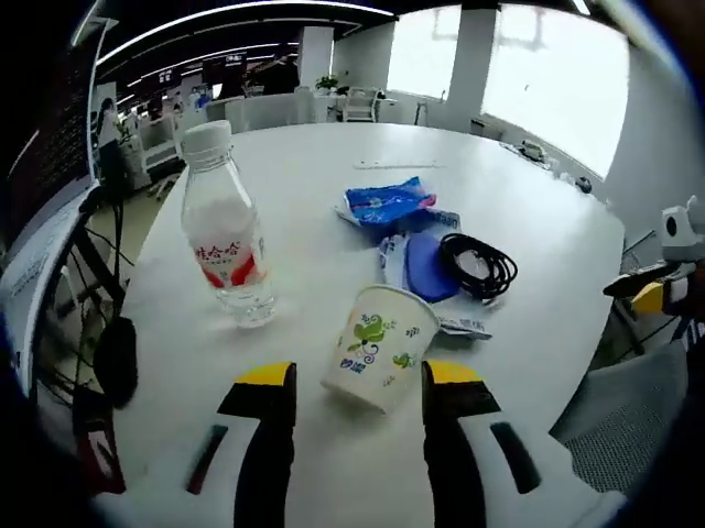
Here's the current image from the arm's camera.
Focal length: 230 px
- Tell me the distance from the viewpoint to the spot at 372,165.
- 21 in
- What distance separates the spot at 381,129 from the camera?
- 35 in
- depth of the spot at 262,180
- 17 in
- I want to know how far the spot at 325,89 is from the camera.
- 114 in
- how much behind the spot at 405,372 is the spot at 301,200
- 9 in
- How far is the spot at 371,145 from where the picture was taken?
- 26 in
